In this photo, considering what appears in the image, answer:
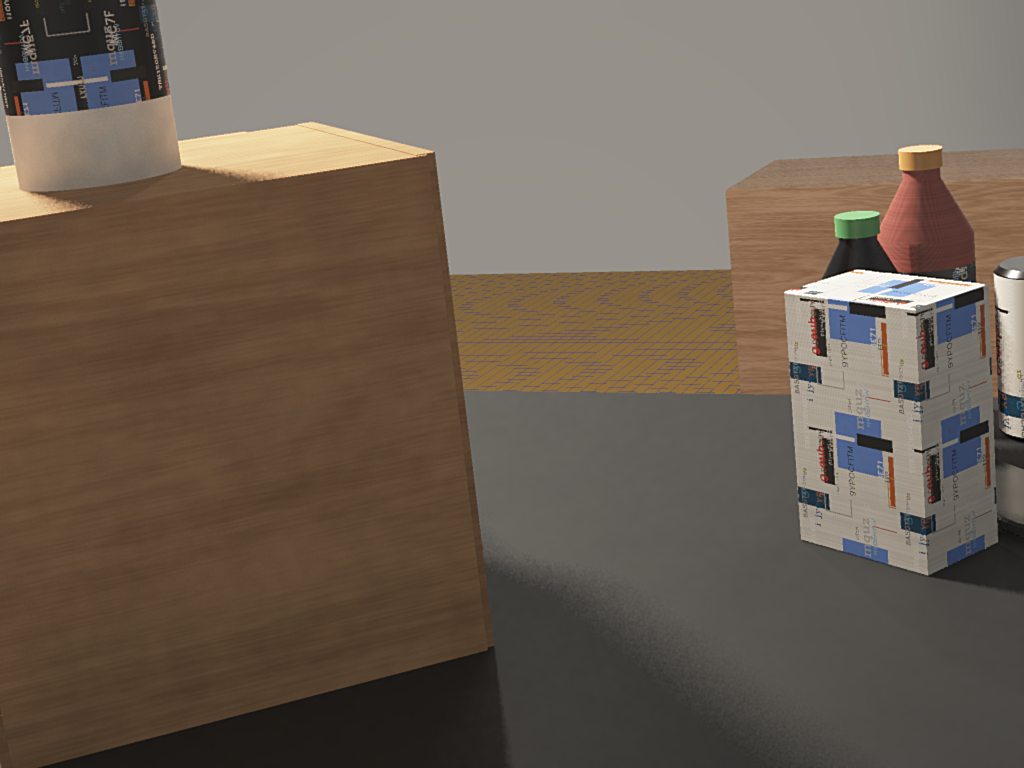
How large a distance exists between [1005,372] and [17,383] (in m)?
0.68

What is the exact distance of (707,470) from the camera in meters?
1.19

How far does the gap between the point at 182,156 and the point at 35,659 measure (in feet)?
1.01

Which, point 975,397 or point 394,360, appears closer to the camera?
point 394,360

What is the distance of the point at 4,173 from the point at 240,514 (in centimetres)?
28.3

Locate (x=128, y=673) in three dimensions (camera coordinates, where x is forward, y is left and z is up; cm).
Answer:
(86.0, 19.6, -14.8)

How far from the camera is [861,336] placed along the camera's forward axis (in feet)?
3.15

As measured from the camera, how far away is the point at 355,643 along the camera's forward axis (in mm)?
902

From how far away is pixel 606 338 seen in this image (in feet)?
16.92

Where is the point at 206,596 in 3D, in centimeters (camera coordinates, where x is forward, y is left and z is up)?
(86.6, 15.7, -10.9)

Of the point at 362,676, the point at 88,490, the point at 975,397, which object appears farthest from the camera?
the point at 975,397

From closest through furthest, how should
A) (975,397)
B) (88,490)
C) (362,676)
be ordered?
(88,490)
(362,676)
(975,397)

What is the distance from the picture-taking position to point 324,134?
1.01 m

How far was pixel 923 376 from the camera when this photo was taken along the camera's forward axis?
0.94m

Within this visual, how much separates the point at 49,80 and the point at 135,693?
1.044 feet

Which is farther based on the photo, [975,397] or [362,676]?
[975,397]

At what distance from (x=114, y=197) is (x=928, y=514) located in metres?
0.48

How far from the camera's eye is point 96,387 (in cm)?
82.4

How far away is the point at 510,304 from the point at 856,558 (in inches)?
188.77

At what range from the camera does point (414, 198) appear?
863mm

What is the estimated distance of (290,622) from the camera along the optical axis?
886 millimetres

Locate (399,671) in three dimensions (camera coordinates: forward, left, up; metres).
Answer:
(0.915, 0.061, -0.156)
